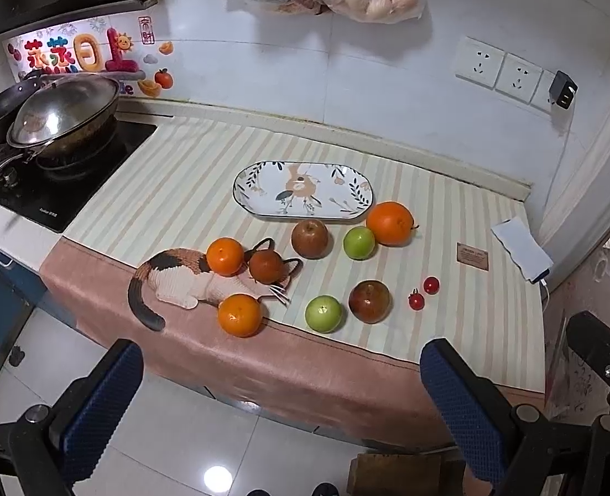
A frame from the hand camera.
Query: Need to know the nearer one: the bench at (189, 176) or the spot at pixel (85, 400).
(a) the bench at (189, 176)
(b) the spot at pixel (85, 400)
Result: (b)
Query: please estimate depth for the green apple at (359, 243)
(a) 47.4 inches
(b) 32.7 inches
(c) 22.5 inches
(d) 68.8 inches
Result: (c)
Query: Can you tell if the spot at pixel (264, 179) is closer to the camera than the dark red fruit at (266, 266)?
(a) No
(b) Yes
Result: (a)
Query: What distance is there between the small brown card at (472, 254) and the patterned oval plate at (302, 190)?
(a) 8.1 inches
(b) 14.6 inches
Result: (b)
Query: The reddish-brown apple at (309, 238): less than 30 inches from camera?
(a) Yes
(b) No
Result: (a)
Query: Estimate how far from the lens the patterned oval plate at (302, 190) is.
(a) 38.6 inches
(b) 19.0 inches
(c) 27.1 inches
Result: (c)
